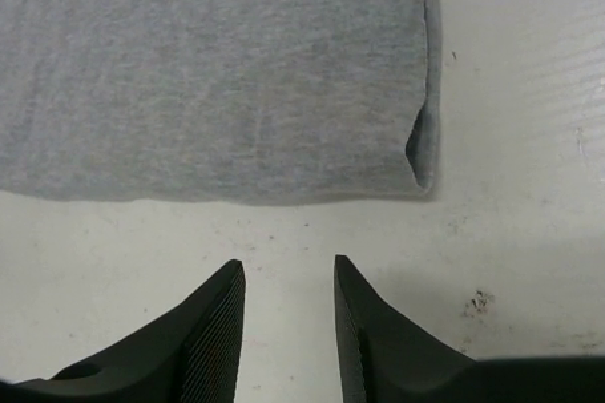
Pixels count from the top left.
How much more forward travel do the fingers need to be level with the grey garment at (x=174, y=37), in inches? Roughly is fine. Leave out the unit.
5
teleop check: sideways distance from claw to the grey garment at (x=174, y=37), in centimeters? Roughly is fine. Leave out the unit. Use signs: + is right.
-6
